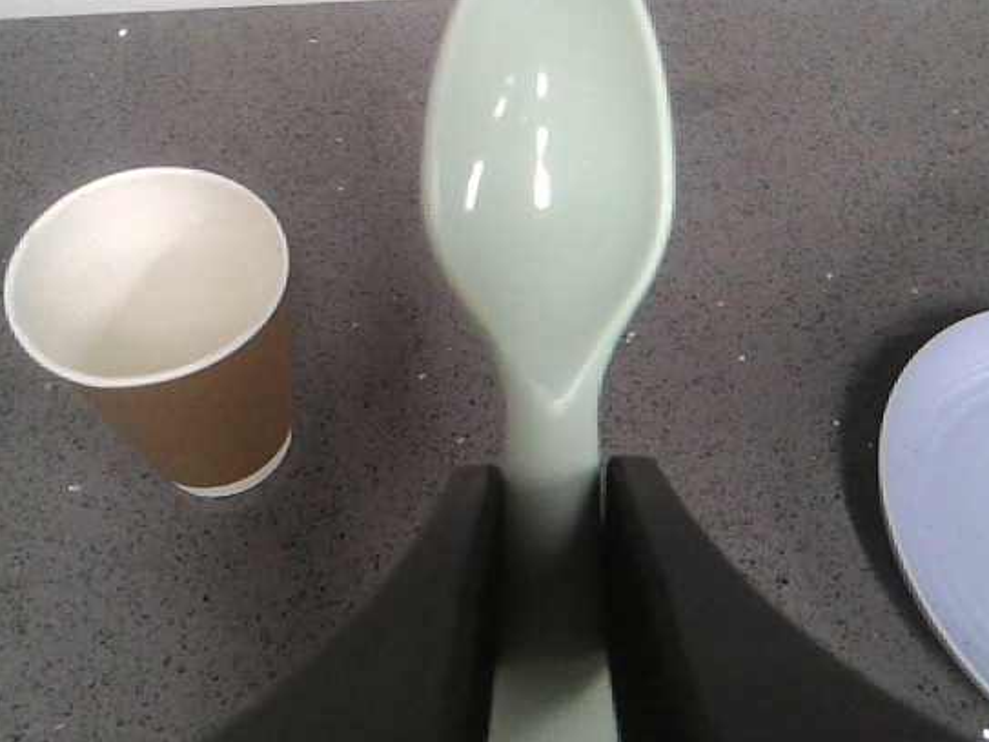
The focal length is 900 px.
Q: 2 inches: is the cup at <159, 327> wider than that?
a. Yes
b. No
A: a
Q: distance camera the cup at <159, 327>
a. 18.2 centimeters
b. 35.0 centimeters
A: b
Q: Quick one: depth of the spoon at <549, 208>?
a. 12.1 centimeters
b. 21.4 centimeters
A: a
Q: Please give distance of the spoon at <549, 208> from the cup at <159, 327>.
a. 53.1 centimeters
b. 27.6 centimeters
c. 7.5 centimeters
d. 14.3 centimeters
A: b
